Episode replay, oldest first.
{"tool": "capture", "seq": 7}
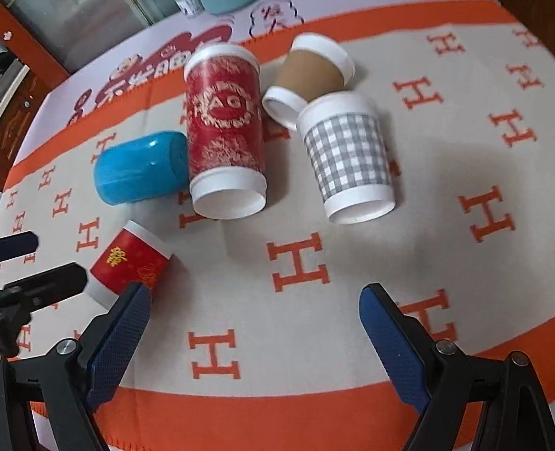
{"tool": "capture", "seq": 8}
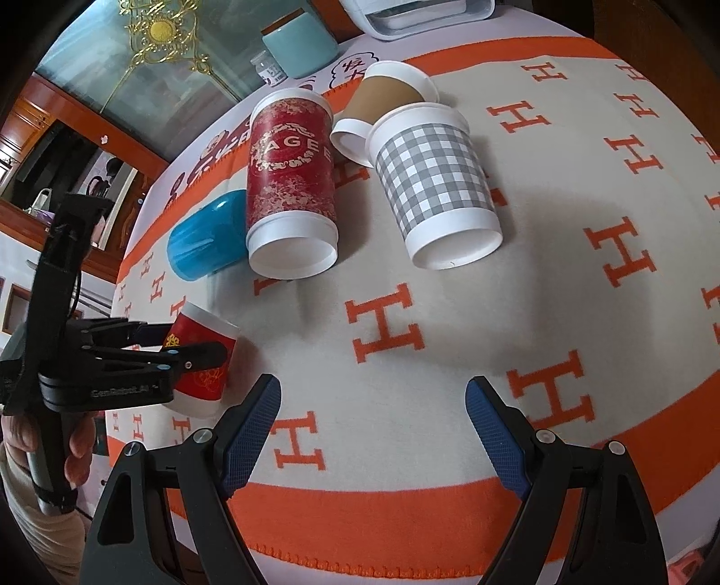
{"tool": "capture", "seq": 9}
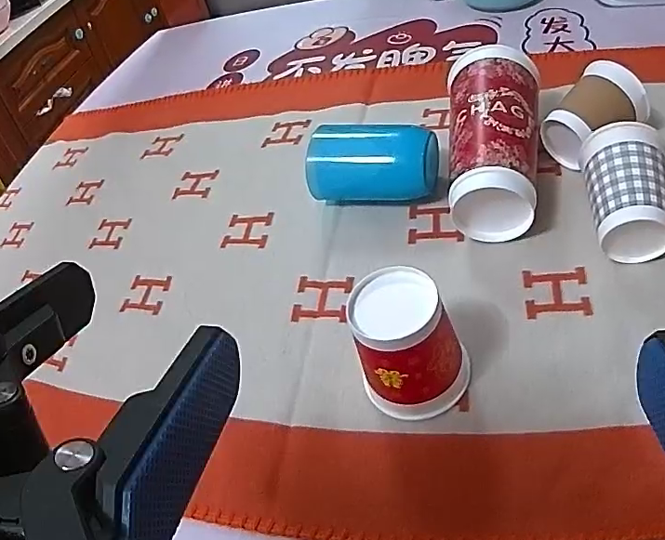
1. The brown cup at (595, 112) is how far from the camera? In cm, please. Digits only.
42.2
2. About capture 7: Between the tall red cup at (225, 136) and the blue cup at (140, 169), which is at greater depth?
blue cup
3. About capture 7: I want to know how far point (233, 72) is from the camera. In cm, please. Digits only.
25.4
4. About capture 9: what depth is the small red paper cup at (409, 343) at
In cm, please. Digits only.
31.1
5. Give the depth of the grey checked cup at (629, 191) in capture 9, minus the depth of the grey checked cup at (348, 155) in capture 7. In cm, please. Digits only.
15.2
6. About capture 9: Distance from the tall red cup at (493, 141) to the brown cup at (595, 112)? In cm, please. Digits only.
10.2
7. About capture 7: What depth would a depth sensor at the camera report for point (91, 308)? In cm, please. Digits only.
28.6
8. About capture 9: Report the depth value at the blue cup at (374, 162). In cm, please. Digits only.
46.3
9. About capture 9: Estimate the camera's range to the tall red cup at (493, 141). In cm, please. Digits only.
40.7
